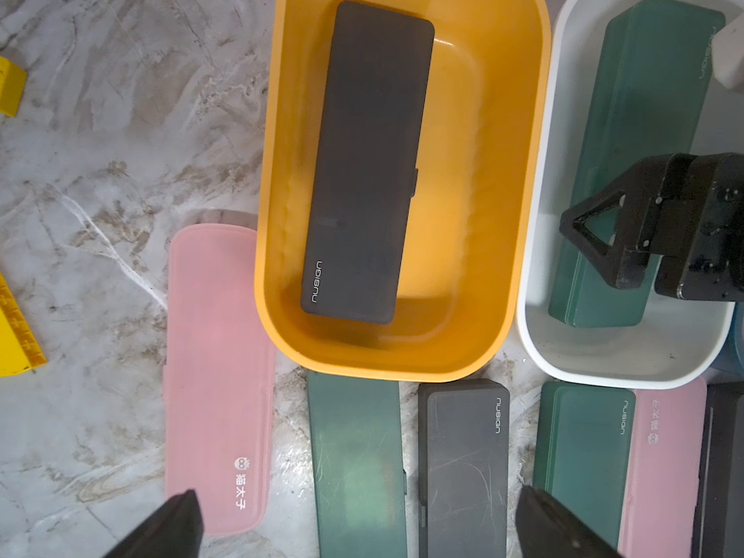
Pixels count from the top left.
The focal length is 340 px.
Jaw opening for the pink pencil case seen at column 219, row 369? -> Approximately 77 millimeters
Work out how far the pink pencil case seen at column 219, row 369 is from the camera's viewpoint. -> Approximately 252 millimeters
